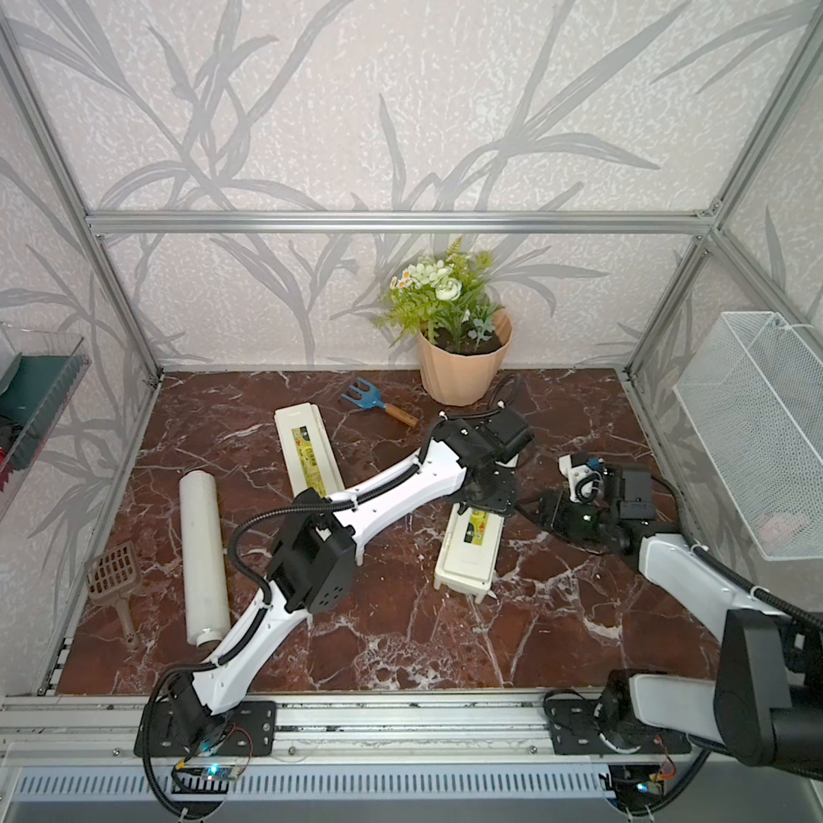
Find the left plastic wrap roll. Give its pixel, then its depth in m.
(204, 555), 0.883 m
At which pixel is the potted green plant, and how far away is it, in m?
(464, 347), 1.111 m
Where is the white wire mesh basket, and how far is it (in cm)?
(778, 470), 87.0 cm
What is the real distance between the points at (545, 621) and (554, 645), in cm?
4.0
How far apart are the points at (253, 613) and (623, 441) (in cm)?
86.4
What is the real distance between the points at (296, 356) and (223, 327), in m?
0.18
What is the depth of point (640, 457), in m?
1.07
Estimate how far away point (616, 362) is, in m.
1.26
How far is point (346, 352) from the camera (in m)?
1.24
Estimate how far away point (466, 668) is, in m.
0.81
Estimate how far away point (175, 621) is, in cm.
85.8
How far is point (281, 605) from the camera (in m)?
0.59
